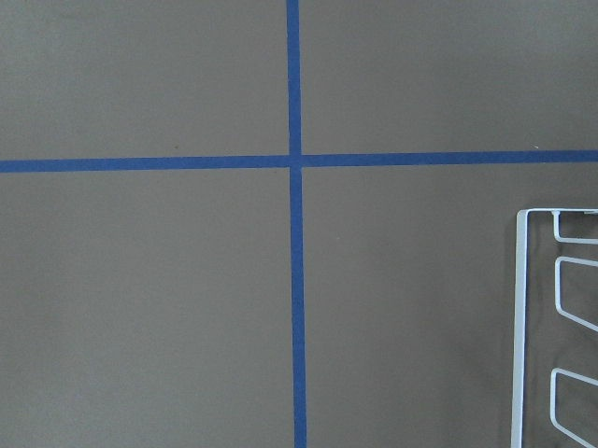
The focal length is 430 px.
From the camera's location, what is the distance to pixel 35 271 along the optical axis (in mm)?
367

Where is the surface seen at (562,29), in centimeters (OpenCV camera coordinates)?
(21.9, -16.3, 35.7)

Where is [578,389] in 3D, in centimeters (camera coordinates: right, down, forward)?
(22.9, 13.5, 35.4)

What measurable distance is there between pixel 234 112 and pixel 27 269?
22.1 centimetres

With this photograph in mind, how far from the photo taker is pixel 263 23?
1.189ft

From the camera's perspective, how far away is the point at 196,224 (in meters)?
0.364

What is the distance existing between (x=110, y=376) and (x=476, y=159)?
35.6cm

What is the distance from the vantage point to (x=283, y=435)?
361 millimetres

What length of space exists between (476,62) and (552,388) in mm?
276

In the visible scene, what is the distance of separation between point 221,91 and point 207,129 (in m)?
0.034

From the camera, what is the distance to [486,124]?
0.358m

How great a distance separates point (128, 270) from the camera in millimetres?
365

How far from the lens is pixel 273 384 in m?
0.361

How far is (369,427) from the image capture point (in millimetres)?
359

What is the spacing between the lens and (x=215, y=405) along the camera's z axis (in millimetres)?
363

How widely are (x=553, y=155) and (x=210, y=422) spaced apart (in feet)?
1.184

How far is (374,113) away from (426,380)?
0.225 meters

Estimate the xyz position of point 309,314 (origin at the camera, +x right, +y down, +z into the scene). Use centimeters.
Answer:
(0.9, 7.4, 36.1)
